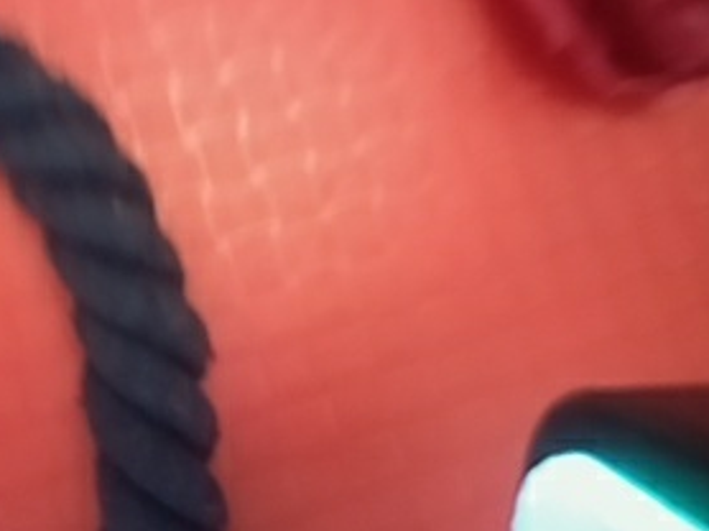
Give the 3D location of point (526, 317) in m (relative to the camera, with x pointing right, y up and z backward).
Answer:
(0.026, -0.008, -0.136)

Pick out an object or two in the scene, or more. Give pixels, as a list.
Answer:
- rope [110,325]

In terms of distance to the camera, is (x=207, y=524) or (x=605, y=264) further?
(x=605, y=264)

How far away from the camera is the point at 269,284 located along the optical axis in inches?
4.92

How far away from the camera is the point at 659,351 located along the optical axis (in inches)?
5.61

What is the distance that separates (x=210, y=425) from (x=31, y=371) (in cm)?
2.7

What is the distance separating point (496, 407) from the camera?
0.443 ft

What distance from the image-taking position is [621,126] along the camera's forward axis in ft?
0.463

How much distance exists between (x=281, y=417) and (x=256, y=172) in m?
0.036

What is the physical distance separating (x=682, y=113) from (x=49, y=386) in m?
0.109

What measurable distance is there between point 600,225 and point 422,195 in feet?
0.098

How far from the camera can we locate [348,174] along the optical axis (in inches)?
5.07

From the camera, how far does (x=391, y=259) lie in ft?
0.428

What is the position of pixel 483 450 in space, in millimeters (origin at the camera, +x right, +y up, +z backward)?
(19, -28, -134)

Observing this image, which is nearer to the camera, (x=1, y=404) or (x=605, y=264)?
(x=1, y=404)

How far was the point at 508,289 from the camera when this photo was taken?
0.445 feet

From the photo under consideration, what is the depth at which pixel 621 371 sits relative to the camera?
0.141 m
